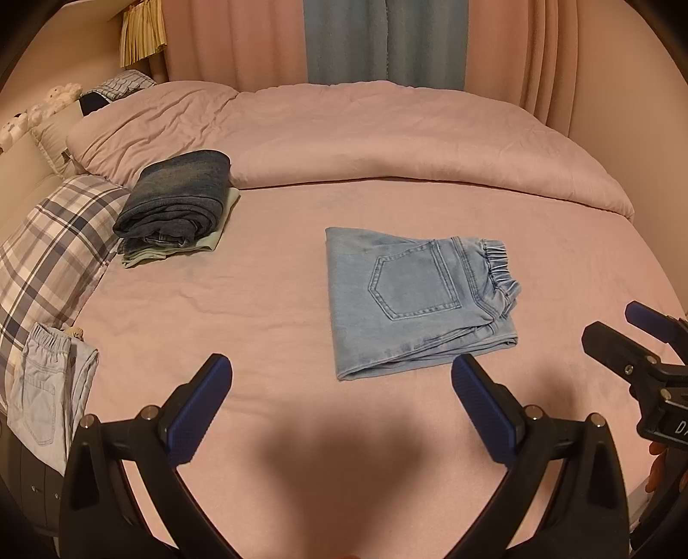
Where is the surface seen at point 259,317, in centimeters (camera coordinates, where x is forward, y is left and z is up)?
(31.2, 10.3, -4.5)

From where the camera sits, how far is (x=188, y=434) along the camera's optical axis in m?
0.069

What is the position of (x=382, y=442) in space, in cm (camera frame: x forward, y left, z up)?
(21.4, -3.8, -15.3)

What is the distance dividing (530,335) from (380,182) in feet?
1.251

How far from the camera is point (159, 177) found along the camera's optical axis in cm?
36.2

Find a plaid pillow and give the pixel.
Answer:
(52, 262)

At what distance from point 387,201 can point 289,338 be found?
295 mm

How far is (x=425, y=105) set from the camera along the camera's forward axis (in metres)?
0.665

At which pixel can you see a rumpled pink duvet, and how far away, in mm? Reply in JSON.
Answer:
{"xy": [366, 138], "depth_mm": 466}

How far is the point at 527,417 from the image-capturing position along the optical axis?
0.063 meters

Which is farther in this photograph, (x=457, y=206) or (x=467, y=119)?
(x=467, y=119)

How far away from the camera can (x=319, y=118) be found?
61.1 cm

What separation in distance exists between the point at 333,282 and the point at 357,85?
2.851ft

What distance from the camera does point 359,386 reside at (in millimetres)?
252

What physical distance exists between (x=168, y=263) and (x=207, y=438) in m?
0.301

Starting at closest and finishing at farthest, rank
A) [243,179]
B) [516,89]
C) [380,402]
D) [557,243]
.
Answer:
[380,402], [557,243], [243,179], [516,89]

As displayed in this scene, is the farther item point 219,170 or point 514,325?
point 219,170

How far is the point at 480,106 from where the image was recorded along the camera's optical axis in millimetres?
680

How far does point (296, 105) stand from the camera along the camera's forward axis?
2.335 ft
